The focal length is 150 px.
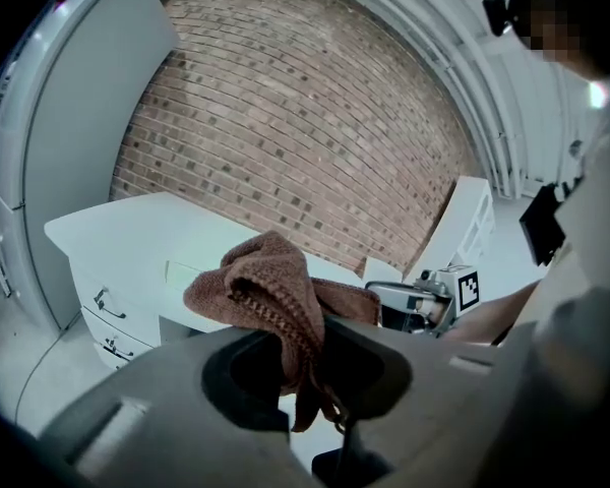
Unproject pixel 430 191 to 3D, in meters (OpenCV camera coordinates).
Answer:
(1.007, -0.419, 0.996)

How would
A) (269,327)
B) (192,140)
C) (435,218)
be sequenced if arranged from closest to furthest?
(269,327), (192,140), (435,218)

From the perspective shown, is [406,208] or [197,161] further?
[406,208]

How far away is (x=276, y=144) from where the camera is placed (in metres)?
0.658

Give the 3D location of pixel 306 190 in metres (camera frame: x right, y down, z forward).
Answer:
(0.008, -0.282, 0.781)

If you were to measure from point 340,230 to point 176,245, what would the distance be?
81.0 cm

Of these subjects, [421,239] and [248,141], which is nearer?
[248,141]

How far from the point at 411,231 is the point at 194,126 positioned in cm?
155.0

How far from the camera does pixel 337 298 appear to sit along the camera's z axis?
10.2cm

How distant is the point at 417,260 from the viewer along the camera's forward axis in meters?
1.144

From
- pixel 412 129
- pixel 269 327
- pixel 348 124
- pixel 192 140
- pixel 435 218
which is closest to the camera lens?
pixel 269 327

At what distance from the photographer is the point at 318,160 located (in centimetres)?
73.3

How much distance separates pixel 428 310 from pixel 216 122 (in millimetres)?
973

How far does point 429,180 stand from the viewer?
3.124 ft

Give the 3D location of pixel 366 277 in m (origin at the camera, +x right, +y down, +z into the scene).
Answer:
(0.413, 0.222, 0.979)

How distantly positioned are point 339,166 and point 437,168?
3.005 ft

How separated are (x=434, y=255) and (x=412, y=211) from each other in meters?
0.409

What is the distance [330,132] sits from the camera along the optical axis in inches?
27.16

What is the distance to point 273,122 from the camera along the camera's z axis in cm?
61.2

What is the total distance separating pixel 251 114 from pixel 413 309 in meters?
0.903

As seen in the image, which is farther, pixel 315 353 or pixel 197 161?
pixel 197 161

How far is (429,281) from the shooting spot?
0.218 m

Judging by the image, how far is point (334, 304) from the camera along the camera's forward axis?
0.102 meters
